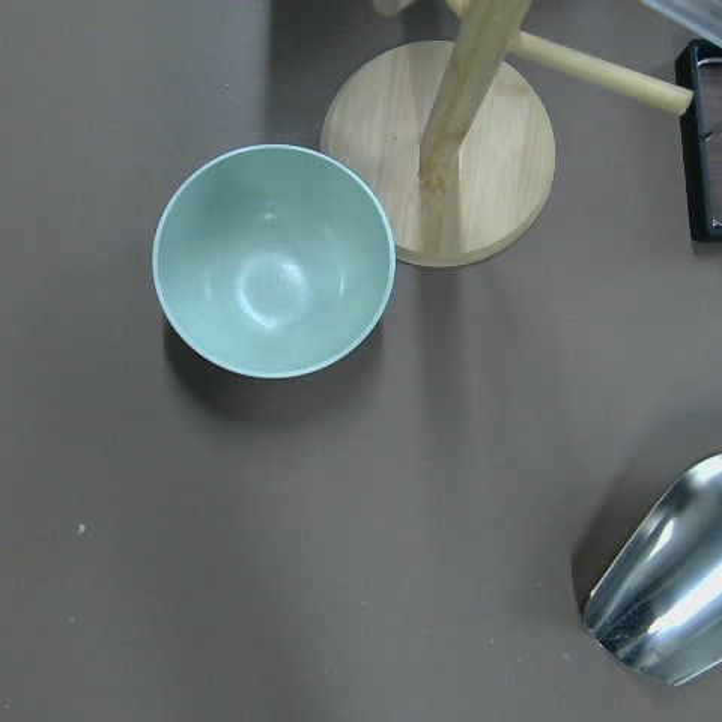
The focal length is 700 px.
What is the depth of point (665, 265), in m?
0.444
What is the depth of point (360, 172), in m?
0.444
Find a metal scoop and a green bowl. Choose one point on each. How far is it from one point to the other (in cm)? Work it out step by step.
Metal scoop: at (700, 566), depth: about 39.8 cm
Green bowl: at (273, 257), depth: about 43.4 cm
Difference in the image plane: about 30.7 cm
Depth difference = 43.4 - 39.8 = 3.6 cm
Straight-line distance = sqrt(difference in the image plane^2 + depth difference^2) = sqrt(30.7^2 + 3.6^2) = 30.9 cm
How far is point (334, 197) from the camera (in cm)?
40.8
